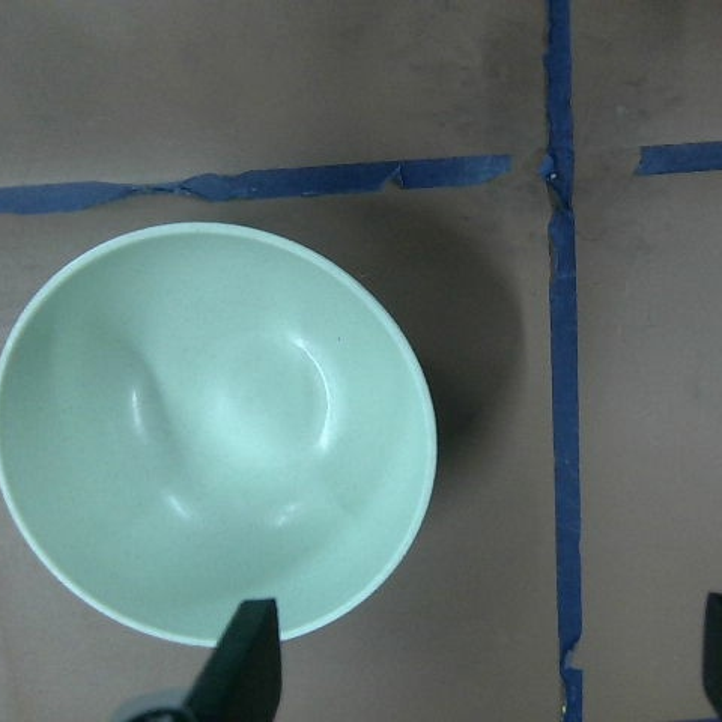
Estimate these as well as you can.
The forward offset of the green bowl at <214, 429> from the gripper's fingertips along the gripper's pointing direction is 11 centimeters.
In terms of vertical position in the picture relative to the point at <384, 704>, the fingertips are further up.
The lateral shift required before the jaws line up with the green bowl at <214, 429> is 10 centimeters left.
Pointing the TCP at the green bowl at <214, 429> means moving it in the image up.
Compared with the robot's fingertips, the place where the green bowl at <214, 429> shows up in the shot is higher.
